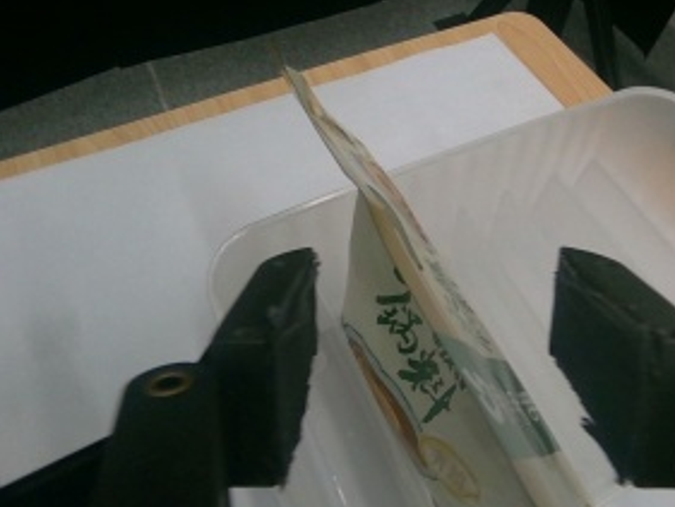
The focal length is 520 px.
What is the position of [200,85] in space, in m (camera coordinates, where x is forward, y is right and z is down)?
(1.305, -0.326, -0.407)

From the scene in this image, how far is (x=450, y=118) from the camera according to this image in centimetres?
36.7

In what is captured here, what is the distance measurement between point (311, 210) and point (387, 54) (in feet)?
0.847

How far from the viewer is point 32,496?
0.206ft

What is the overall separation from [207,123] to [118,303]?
0.140 metres

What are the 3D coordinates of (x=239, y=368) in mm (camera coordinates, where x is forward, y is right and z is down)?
(74, -13, 16)

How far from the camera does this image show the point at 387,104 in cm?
37.4

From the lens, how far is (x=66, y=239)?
0.324 m

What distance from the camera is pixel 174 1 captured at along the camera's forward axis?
44.94 inches

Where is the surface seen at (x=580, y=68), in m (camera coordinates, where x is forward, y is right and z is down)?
(0.414, 0.201, -0.153)

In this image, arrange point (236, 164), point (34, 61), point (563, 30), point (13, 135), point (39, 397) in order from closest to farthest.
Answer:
point (39, 397), point (236, 164), point (34, 61), point (13, 135), point (563, 30)

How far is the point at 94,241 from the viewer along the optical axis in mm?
322

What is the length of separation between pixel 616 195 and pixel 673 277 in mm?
51

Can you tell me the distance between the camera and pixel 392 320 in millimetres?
182

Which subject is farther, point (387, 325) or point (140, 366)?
point (140, 366)

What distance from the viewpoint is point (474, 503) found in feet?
0.571

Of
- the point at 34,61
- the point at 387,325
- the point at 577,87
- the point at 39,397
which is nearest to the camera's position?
the point at 387,325

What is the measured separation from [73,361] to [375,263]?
0.186 m

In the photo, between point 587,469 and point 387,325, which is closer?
point 387,325

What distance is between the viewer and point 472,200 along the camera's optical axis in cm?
25.1

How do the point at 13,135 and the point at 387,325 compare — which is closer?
the point at 387,325

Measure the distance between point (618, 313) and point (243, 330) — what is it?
5.5cm

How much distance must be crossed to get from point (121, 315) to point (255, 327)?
0.243 m
